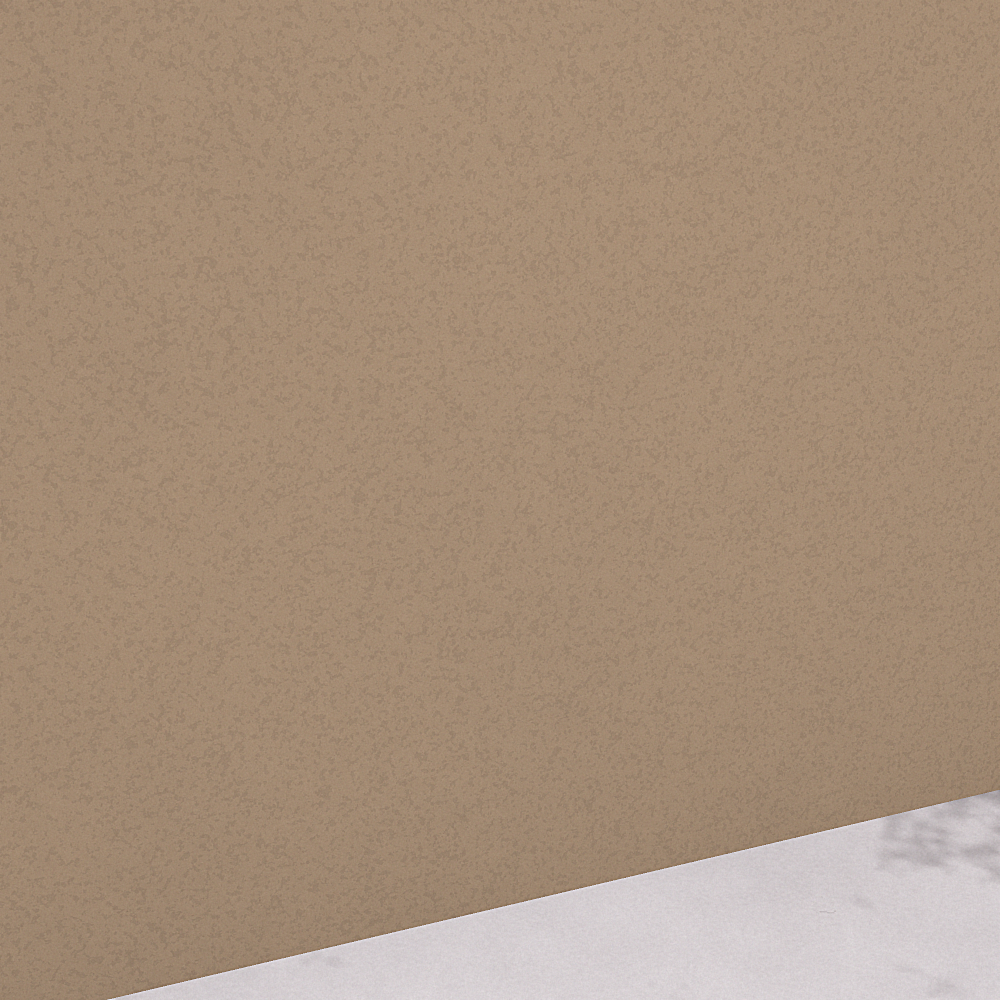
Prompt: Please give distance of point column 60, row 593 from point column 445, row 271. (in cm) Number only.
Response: 5.9

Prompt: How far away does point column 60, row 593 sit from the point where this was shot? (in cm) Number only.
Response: 19.1

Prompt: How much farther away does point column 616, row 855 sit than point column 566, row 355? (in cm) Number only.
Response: 3.3

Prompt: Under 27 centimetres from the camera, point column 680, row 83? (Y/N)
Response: Y

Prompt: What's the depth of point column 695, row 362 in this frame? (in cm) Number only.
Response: 21.2

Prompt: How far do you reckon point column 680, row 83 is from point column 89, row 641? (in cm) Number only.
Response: 9.7

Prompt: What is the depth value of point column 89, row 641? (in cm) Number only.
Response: 19.4

